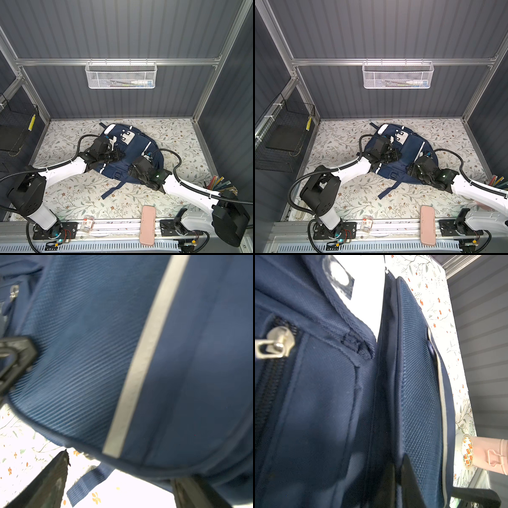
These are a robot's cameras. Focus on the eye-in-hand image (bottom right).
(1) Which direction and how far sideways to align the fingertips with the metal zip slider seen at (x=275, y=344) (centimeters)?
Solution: 5.0 cm left
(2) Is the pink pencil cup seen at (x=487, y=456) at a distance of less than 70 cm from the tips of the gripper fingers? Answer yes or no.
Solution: yes
